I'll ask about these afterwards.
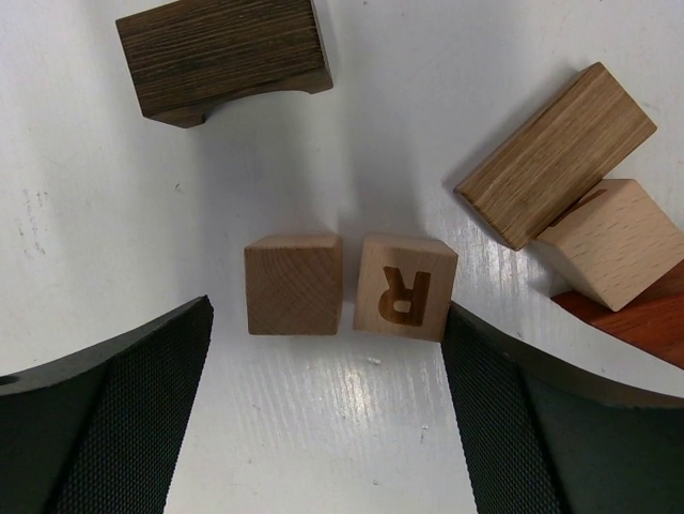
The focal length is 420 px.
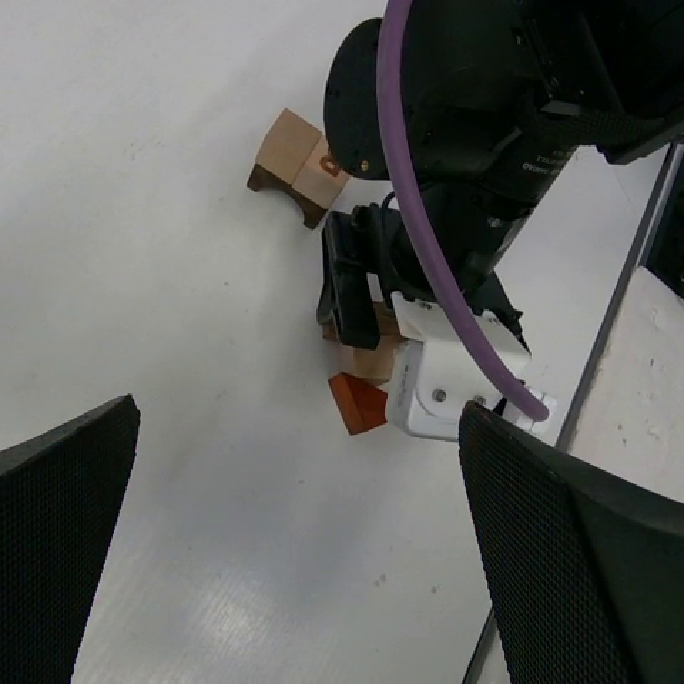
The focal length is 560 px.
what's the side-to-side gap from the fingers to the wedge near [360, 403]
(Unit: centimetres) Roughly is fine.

3 centimeters to the right, more or less.

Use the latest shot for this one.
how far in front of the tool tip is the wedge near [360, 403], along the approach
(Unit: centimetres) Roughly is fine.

12 centimeters forward.

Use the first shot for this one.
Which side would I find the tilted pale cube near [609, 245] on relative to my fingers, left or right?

Easy: right.

